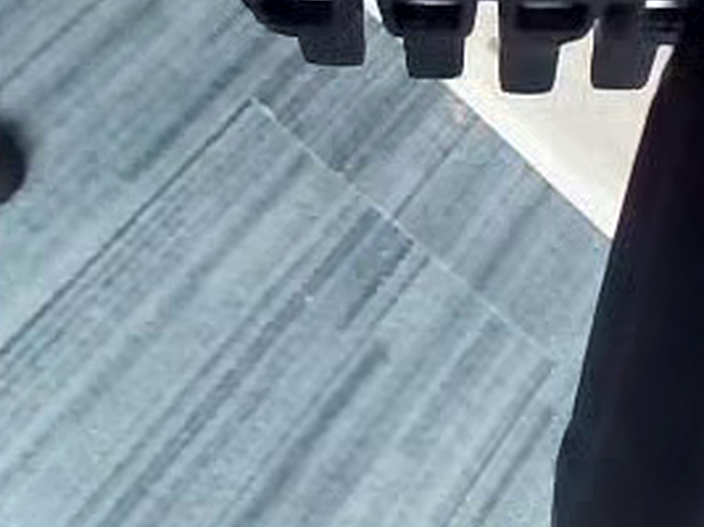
Prompt: What is the depth value of point (x=40, y=117)? Measure in centimetres. Format: JSON
Response: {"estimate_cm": 54.9}

Prompt: How much distance separates the camera from point (x=280, y=283)? Measure in centimetres. Format: JSON
Response: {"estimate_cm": 58.3}

Prompt: Could you check if point (x=470, y=496) is closer to the camera than 50 cm? Format: JSON
Response: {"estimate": false}

Prompt: How much distance separates the camera from point (x=217, y=299)? Measure in centimetres. Format: JSON
Response: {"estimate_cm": 57.4}

Prompt: Estimate how far from the lens point (x=167, y=238) is. Measure in centimetres. Format: JSON
Response: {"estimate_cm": 56.6}

Prompt: Estimate, in the real 3D scene, the distance from point (x=59, y=238) to point (x=217, y=299). Measure in centimetres. Format: JSON
Response: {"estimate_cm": 10.6}

